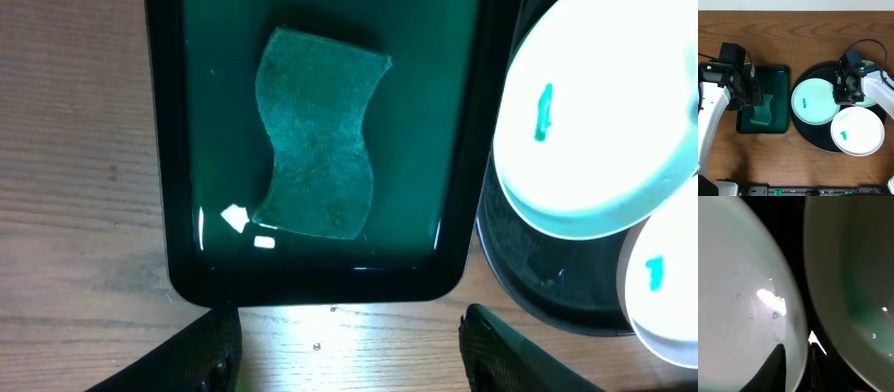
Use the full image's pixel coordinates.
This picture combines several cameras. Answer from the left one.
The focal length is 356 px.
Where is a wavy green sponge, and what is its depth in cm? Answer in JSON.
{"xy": [317, 147], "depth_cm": 20.4}
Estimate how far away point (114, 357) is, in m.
0.26
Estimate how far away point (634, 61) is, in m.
0.25
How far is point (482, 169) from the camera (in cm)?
22.3
